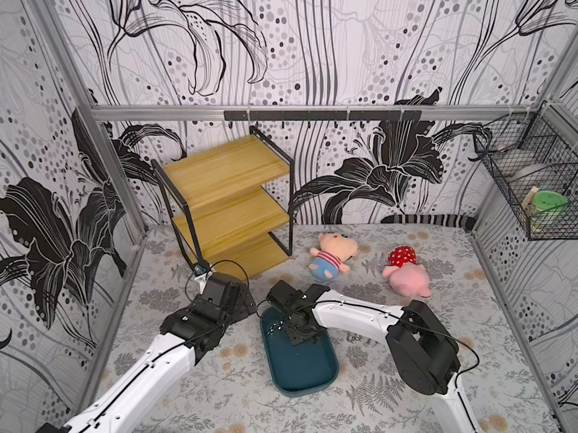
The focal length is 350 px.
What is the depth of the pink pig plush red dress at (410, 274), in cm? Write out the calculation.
Endpoints: (388, 252), (431, 295)
Actual size: about 18.5 cm
Size in the image = sqrt((431 - 388)^2 + (295 - 252)^2) = 61 px
Distance = focal length * actual size / size in the image = 350 * 18.5 / 61 = 106.1 cm
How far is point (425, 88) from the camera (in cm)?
91.4
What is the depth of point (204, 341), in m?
0.559
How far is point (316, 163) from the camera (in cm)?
109.4
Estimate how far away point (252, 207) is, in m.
1.062
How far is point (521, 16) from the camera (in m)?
0.788
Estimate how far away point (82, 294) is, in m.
0.930
